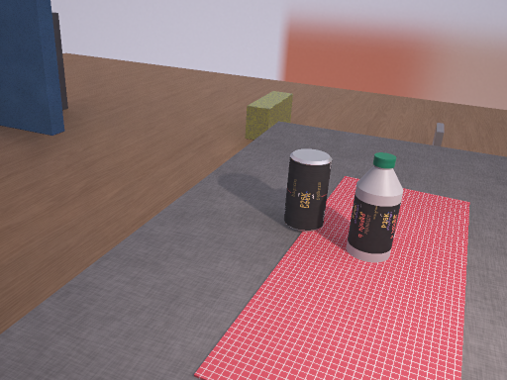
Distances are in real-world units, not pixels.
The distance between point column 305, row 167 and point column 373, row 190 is 114 mm.
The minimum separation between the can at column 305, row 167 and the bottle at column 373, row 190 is 55 mm.
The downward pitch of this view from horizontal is 24°.
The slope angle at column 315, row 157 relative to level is 2°.
